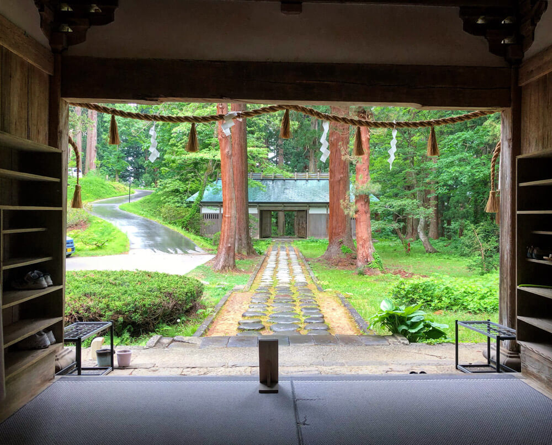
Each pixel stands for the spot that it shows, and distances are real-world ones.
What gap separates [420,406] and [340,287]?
5.55m

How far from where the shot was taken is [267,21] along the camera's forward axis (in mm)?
3018

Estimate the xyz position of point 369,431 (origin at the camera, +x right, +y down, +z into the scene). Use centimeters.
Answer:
(49, 110, 211)

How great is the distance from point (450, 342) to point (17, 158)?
430 centimetres

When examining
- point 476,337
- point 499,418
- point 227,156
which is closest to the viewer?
point 499,418

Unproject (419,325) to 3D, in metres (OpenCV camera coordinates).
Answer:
(1.59, 1.14, 4.43)

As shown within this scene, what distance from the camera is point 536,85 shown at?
2928mm

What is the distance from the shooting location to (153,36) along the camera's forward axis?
117 inches

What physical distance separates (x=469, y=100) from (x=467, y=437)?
235cm

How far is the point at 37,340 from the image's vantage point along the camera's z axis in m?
2.64

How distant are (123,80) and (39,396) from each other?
87.4 inches

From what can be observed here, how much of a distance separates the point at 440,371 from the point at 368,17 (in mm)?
2905

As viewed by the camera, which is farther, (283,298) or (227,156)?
(227,156)

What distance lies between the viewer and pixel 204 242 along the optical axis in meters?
15.4

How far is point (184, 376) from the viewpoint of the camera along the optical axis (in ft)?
9.62

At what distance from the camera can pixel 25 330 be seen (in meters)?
2.47

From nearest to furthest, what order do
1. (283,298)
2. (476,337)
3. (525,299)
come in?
1. (525,299)
2. (476,337)
3. (283,298)

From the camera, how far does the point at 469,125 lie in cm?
1405

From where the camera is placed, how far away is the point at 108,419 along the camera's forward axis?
2.25 m

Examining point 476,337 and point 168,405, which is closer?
point 168,405

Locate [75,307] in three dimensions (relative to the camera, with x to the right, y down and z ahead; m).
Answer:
(-2.20, 0.93, 4.39)

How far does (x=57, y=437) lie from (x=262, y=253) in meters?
11.3

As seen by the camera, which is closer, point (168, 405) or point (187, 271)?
point (168, 405)
